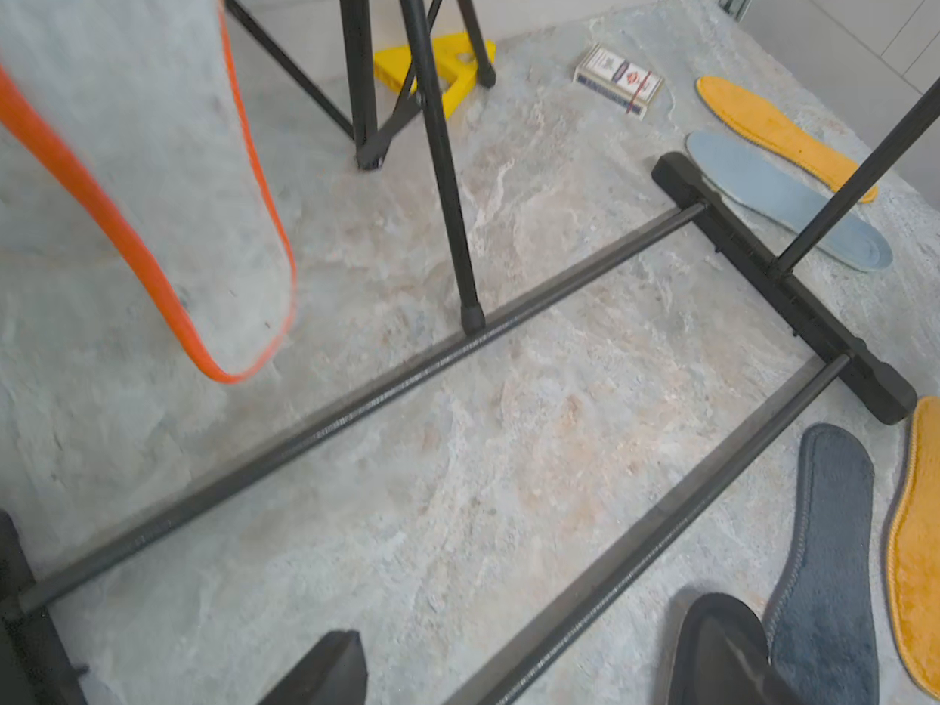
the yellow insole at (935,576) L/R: right
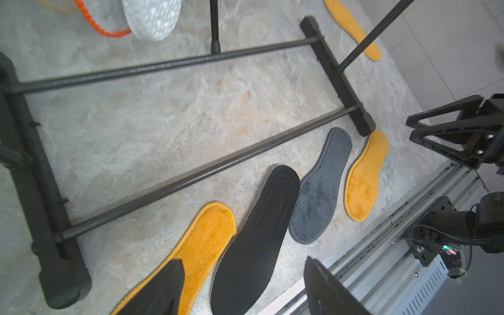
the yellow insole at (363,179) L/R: right
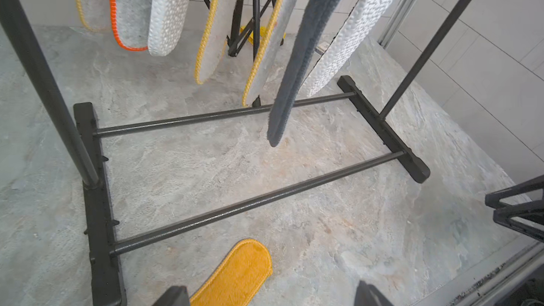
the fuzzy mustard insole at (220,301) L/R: left
